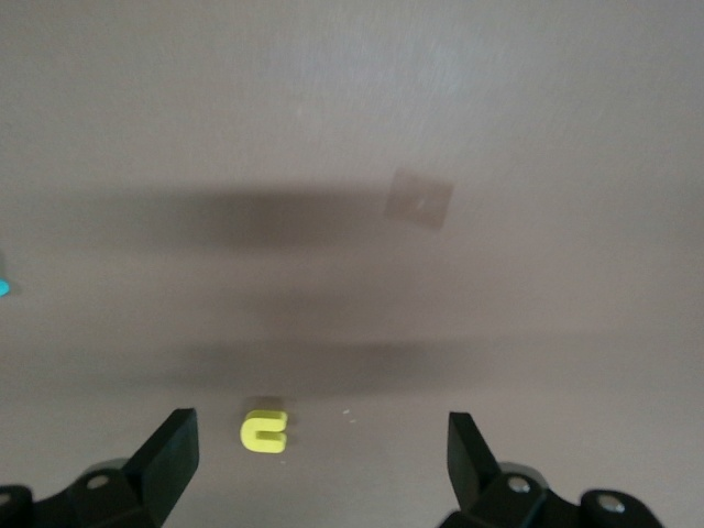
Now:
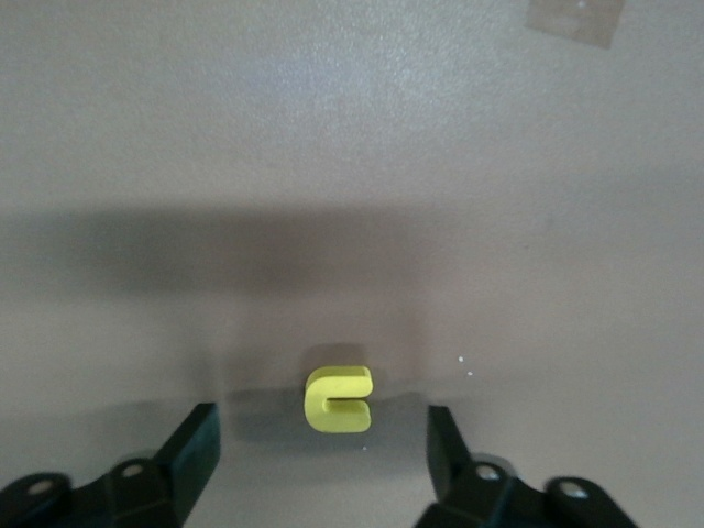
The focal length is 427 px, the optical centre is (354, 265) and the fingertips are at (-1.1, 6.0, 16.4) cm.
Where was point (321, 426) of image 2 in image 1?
[251, 447]
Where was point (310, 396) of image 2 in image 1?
[245, 428]
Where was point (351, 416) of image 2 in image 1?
[271, 442]
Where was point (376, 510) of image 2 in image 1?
[292, 503]
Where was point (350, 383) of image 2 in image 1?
[271, 422]
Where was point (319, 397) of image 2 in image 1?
[251, 429]
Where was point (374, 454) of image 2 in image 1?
[290, 466]
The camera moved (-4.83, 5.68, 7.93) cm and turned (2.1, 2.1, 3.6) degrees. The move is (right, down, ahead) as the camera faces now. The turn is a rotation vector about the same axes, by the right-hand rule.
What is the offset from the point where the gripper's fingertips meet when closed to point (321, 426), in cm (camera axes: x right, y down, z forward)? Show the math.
In image 1: (251, 447)
Lens distortion: small
Without the rotation = (251, 447) rotated by (-2.1, -2.1, -3.6) degrees = (245, 474)
Parallax in x = 245 - 321 = -76 px
Pixels from centre = 245 - 354 = -109 px
Depth = (focal length * move right - pixels from centre * move ahead) / parallax = (427 * (-4.83) - (-109) * 7.93) / (-76) = (-2062.41 - (-864.37)) / (-76) = -1198.04 / (-76) = 15.8 cm
Right of the camera = (x - centre x) * depth / focal length = (321 - 354) * 15.8 / 427 = -1.2 cm
Down from the camera = (y - centre y) * depth / focal length = (426 - 265) * 15.8 / 427 = 6.0 cm
Offset = (right, down, depth) - fingertips = (-1.2, 6.0, 15.8) - (-1.1, 6.0, 16.4) = (-0.1, 0.0, -0.6) cm
Would closing now pinch that exact spot? yes
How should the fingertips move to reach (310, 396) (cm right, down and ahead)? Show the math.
In image 1: (245, 428)
Lens distortion: small
Without the rotation = (245, 428) rotated by (-2.1, -2.1, -3.6) degrees = (238, 455)
Parallax in x = 238 - 310 = -72 px
Pixels from centre = 238 - 354 = -116 px
Depth = (focal length * move right - pixels from centre * move ahead) / parallax = (427 * (-4.83) - (-116) * 7.93) / (-72) = (-2062.41 - (-919.88)) / (-72) = -1142.53 / (-72) = 15.9 cm
Right of the camera = (x - centre x) * depth / focal length = (310 - 354) * 15.9 / 427 = -1.6 cm
Down from the camera = (y - centre y) * depth / focal length = (396 - 265) * 15.9 / 427 = 4.9 cm
Offset = (right, down, depth) - fingertips = (-1.6, 4.9, 15.9) - (-1.1, 6.0, 16.4) = (-0.5, -1.1, -0.5) cm
Would closing now pinch that exact spot? maybe
